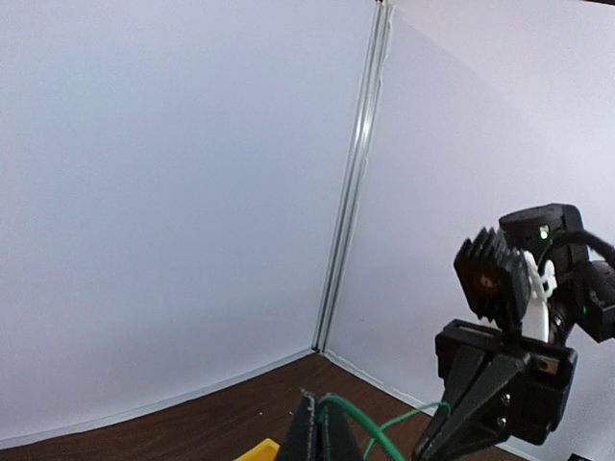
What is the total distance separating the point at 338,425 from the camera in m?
0.07

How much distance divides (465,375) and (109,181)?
0.46 meters

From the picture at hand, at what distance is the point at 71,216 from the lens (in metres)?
0.35

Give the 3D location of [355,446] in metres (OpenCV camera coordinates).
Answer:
(0.009, 0.047, 0.064)

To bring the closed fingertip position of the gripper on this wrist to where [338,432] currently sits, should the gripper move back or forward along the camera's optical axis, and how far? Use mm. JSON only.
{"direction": "back", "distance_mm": 24}

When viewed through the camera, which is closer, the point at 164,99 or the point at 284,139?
the point at 164,99

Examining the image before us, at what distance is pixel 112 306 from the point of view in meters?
0.42

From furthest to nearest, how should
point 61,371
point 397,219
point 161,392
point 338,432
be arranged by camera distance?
point 397,219, point 161,392, point 61,371, point 338,432

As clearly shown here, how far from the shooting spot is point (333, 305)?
2.734ft

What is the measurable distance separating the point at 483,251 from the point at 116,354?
0.53 metres

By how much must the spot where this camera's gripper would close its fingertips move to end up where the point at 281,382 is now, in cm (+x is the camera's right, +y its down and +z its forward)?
(-7.6, 25.6, 56.3)

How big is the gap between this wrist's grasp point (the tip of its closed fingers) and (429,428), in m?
0.10

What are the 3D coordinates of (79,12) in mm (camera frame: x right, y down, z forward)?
(-307, -295, 270)

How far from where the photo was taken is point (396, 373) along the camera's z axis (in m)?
0.72

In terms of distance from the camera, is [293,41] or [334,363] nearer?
[293,41]

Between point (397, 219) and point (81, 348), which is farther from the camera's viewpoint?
point (397, 219)

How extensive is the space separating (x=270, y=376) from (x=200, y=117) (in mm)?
542

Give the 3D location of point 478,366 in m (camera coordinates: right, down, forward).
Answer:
(0.098, 0.076, 0.169)

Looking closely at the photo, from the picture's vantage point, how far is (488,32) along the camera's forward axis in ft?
1.78

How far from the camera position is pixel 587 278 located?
19.4 centimetres

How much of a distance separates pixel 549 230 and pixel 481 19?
24.66 inches

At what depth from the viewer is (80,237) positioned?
1.200ft

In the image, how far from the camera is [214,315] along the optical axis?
1.905ft

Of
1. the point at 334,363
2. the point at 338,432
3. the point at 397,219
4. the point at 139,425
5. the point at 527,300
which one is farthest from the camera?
the point at 334,363

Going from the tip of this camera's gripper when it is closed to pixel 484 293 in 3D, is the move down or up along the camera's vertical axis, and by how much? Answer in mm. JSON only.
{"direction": "up", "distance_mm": 24}

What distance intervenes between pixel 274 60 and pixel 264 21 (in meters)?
0.08

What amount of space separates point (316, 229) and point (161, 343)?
416 millimetres
